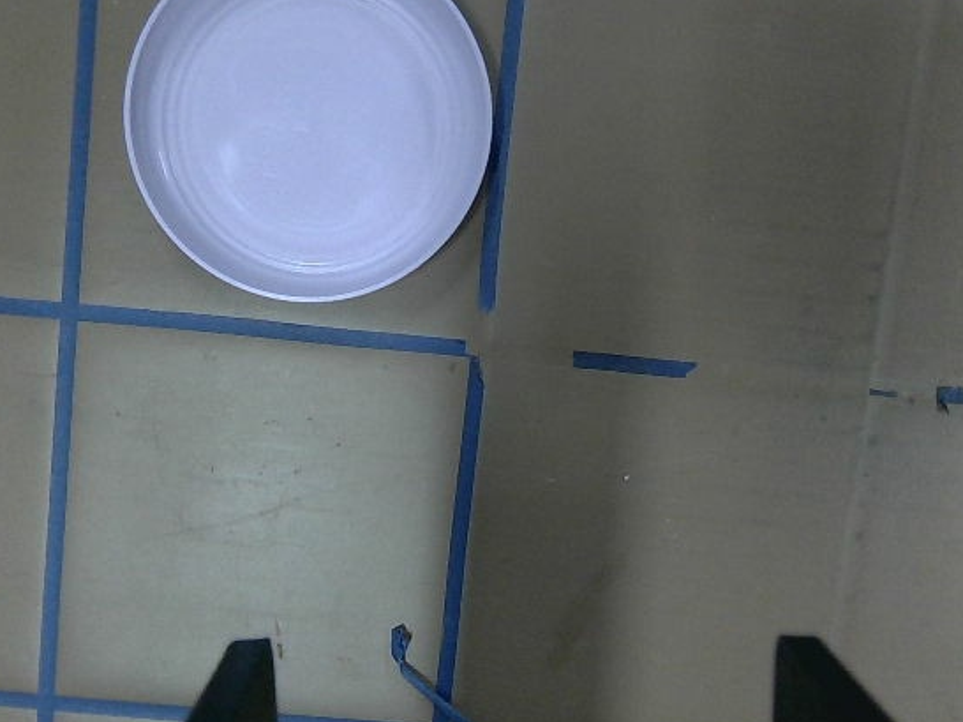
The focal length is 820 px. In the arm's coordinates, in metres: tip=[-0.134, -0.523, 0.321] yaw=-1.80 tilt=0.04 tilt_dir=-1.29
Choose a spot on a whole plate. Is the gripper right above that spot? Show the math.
Whole plate: at (309, 97)
Spot straight below the gripper: (469, 400)
Offset right in the image ≈ -0.089 m
Offset up in the image ≈ 0.175 m
Image right, in the arm's axes = (cos(yaw), sin(yaw)) = (cos(-1.80), sin(-1.80)) = (-0.227, -0.974)
Image up, in the arm's axes = (-sin(yaw), cos(yaw)) = (0.974, -0.227)
Move = offset right * image right + offset up * image up = -0.089 * (-0.227, -0.974) + 0.175 * (0.974, -0.227) = (0.191, 0.047) m
New position = tip + move = (-0.134, -0.523) + (0.191, 0.047) = (0.057, -0.476) m
Length of the move = sqrt(0.191^2 + 0.047^2) = 0.197 m
Lined up (within 0.02 m)? 0.197 >= 0.02, so no
